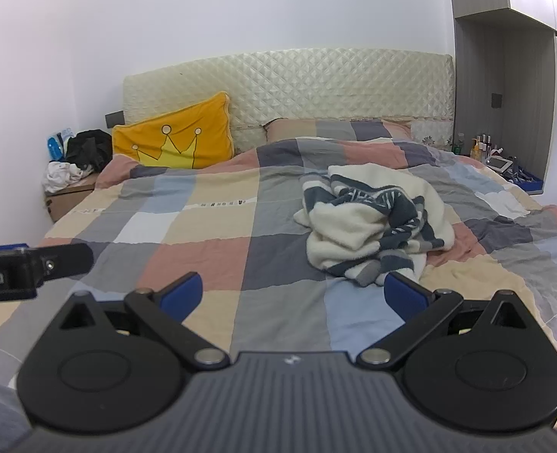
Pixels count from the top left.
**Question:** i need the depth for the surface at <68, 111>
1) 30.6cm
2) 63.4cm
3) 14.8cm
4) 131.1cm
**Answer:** 4

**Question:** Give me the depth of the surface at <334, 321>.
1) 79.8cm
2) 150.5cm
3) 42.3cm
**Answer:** 3

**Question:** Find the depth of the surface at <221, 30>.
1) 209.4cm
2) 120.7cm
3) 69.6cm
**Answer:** 2

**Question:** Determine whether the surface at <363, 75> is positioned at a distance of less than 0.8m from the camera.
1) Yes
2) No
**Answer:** 2

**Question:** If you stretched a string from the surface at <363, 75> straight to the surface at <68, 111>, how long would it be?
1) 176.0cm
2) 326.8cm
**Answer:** 1

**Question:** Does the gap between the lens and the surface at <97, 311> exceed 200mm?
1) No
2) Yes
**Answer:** 1

